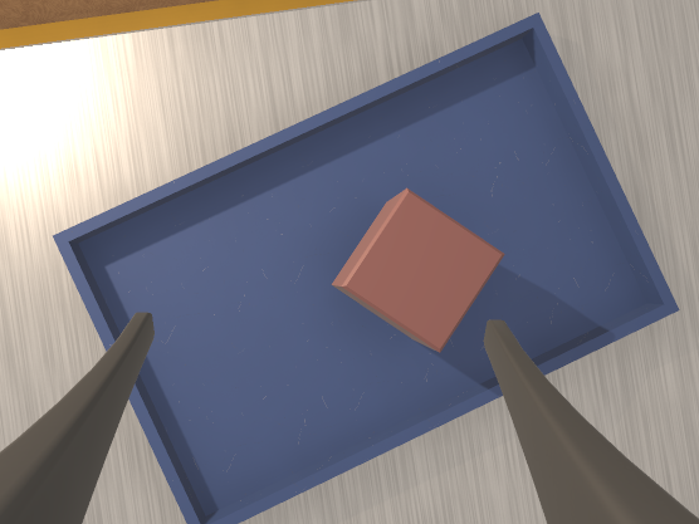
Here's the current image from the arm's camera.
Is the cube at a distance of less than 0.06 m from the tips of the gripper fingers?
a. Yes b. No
b
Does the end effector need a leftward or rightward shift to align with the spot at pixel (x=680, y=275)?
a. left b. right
b
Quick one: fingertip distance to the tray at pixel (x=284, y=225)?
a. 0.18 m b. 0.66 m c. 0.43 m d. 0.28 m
a
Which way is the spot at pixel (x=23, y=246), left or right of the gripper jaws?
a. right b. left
b
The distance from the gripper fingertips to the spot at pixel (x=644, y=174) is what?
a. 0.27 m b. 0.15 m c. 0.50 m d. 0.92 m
a
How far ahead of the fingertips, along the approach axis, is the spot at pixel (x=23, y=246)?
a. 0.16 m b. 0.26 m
a
